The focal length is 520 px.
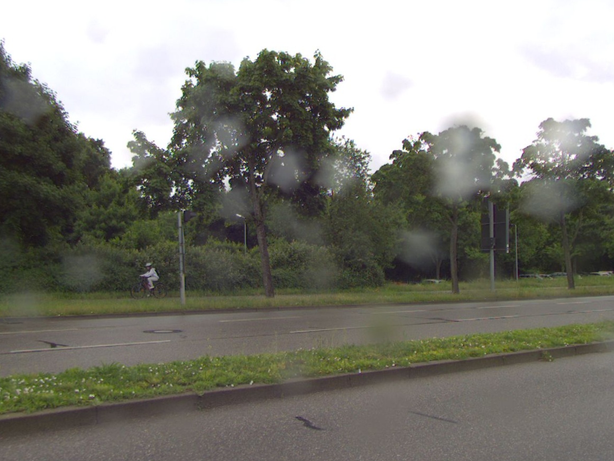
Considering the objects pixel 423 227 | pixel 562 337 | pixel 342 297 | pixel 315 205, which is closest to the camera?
pixel 562 337

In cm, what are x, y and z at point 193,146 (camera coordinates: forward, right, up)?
(2189, -484, 343)

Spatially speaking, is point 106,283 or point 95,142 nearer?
point 106,283

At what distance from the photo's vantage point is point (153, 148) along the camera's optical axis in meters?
20.9

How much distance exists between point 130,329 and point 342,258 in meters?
22.7

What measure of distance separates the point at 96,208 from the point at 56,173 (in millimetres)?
12944

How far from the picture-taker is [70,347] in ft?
27.6

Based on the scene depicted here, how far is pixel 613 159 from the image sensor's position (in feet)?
118

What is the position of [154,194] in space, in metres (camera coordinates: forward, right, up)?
(19.84, -5.95, 1.36)

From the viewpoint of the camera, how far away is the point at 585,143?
119ft

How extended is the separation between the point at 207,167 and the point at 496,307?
13.4m

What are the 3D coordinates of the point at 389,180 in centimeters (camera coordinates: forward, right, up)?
(2796, 417, 246)

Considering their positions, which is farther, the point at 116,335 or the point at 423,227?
the point at 423,227

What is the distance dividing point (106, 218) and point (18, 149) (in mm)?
14937

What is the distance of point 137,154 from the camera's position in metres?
21.4

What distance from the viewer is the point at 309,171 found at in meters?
23.3

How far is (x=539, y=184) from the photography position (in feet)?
117

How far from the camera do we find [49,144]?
2286 centimetres

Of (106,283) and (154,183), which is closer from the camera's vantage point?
(154,183)

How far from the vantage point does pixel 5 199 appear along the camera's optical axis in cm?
2111

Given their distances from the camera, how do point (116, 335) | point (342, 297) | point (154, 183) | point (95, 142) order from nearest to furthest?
point (116, 335), point (154, 183), point (342, 297), point (95, 142)

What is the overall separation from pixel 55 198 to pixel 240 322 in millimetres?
13532

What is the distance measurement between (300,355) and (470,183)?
79.7 feet
